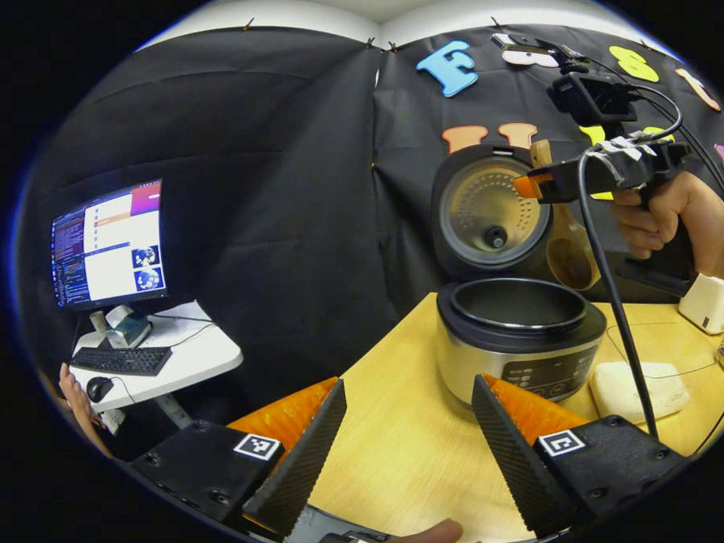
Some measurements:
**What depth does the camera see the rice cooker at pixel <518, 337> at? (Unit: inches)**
8.5 inches

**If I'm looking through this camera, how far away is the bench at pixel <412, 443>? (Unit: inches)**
9.5 inches

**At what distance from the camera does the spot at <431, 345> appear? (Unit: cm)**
49.1 centimetres

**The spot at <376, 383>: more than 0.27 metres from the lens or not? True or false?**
true

